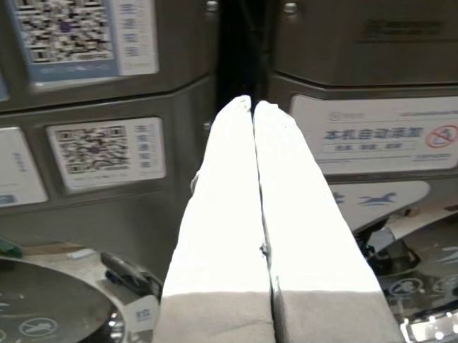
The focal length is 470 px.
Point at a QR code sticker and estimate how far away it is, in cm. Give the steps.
Pixel: (62, 15)
Opposite edges: (21, 28), (108, 22)
Apparent size = sqrt((108 - 21)^2 + (28 - 22)^2) = 87 px
Real size: about 6.3 cm
Distance from the camera = focal length * real size / apparent size = 470 * 6.3 / 87 = 34.0 cm
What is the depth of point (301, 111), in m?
0.446
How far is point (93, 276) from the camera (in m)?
0.619
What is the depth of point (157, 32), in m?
0.364
